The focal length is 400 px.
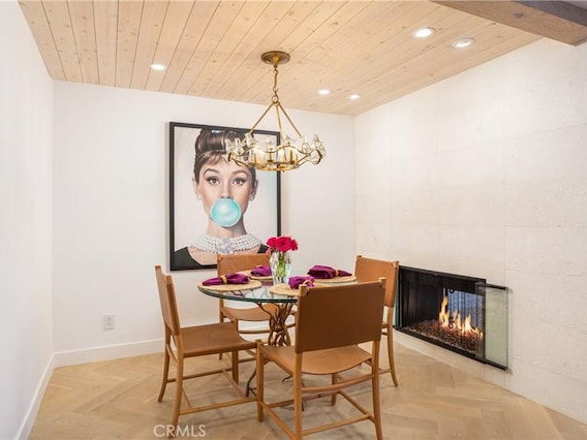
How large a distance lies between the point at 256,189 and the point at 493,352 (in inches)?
98.6

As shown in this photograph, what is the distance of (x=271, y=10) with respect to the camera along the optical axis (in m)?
2.24

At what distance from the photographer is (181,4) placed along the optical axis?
2163mm

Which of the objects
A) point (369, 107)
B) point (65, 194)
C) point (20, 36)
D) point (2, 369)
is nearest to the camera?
point (2, 369)

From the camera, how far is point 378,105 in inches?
166

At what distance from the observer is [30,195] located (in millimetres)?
2462

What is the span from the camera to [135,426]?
92.8 inches

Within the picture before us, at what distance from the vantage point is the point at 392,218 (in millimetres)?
4066

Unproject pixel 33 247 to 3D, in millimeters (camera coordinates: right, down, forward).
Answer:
(-1688, 178, 2557)

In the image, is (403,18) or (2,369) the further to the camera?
(403,18)

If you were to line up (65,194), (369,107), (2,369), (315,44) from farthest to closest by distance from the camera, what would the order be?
(369,107)
(65,194)
(315,44)
(2,369)

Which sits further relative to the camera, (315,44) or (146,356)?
(146,356)

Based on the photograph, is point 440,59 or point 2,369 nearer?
point 2,369

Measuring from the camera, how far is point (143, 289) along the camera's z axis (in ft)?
11.9

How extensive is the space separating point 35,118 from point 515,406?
3.70 metres

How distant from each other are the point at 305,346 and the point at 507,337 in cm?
177

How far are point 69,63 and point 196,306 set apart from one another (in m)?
2.31

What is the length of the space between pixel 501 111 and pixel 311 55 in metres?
1.46

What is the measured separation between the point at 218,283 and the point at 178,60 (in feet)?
5.49

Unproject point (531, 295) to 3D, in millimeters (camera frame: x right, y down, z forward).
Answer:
(1615, 515, 2735)

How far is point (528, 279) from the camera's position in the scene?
9.04 feet

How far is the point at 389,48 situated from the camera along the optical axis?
277 centimetres

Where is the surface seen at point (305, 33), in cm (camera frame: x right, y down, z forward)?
(7, -118, 253)
